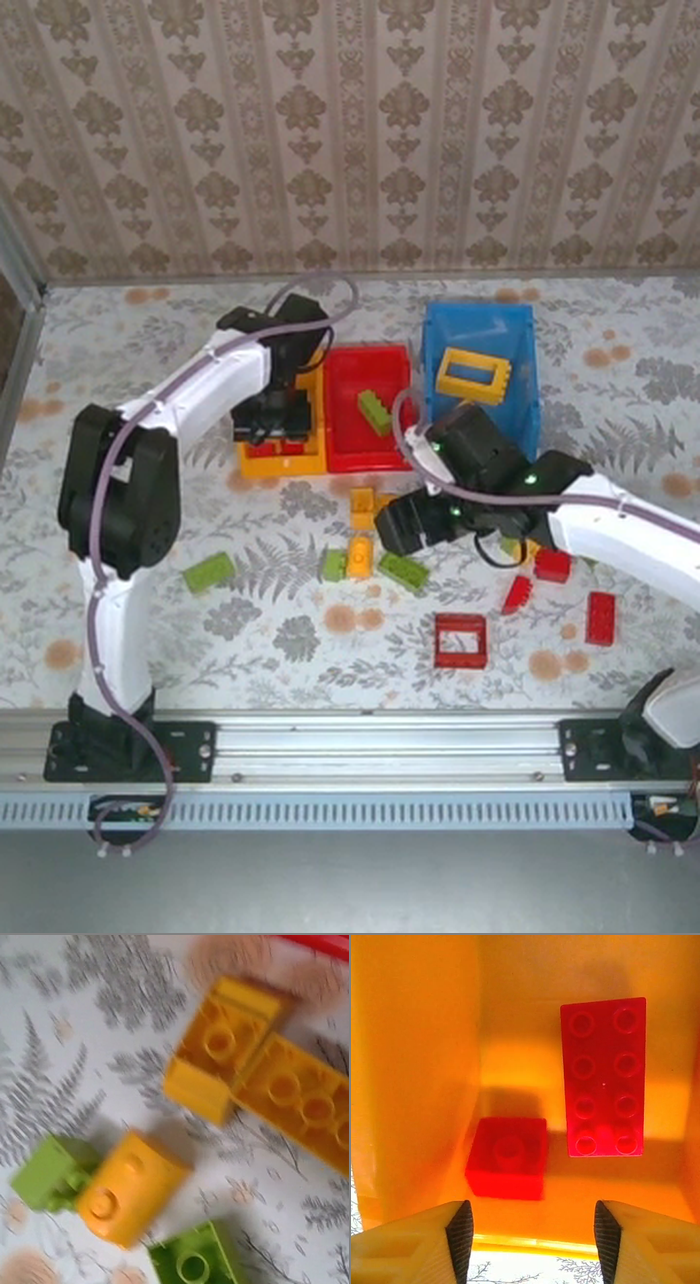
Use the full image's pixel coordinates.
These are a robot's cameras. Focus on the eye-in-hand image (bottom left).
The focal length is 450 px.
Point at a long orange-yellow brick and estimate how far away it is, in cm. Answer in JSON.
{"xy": [321, 1113], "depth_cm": 17.6}
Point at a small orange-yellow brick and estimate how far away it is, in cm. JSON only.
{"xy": [131, 1185], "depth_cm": 18.8}
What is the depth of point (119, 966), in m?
0.23
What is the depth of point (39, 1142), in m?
0.24
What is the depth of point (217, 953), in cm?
21.6
